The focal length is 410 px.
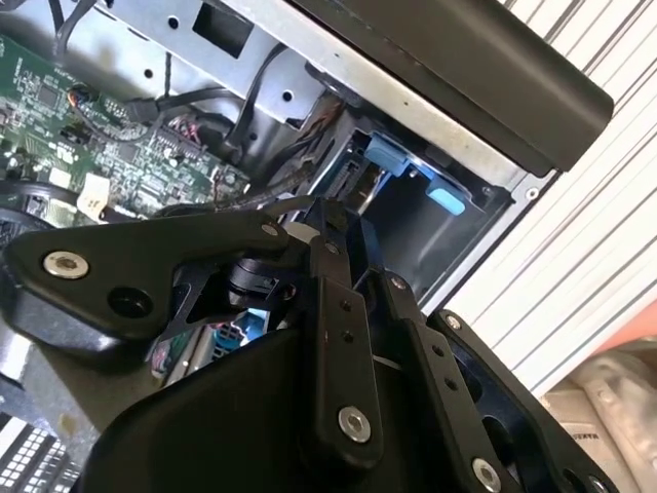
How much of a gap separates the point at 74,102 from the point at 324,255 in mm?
235

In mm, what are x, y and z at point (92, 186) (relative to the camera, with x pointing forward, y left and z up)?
(188, 109, 28)

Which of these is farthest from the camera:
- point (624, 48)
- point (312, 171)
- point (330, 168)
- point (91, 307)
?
point (624, 48)

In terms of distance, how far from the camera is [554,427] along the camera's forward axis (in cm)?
9.0

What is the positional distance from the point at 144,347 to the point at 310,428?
30 mm

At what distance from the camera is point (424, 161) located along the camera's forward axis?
162 mm

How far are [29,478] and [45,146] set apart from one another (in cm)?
26.4

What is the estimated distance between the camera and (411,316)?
0.111m

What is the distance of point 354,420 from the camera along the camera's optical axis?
6.5 cm

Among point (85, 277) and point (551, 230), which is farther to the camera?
point (551, 230)

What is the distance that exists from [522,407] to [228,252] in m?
0.077

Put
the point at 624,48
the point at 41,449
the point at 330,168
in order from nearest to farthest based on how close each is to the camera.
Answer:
the point at 330,168 → the point at 624,48 → the point at 41,449

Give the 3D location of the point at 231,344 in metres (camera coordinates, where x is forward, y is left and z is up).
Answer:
(0.263, 0.062, -0.064)

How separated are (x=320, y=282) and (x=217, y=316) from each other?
0.029 m

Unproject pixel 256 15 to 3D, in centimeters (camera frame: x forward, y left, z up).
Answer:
(12.6, 2.2, 7.2)

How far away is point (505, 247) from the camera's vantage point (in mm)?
356

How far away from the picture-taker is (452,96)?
13.8 cm

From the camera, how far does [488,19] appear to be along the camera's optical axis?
0.130 m

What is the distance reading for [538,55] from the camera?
13.6 centimetres

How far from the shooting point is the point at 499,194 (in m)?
0.163

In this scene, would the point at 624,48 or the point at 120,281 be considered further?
the point at 624,48

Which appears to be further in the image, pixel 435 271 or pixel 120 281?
pixel 435 271

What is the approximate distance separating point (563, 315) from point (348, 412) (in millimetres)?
402
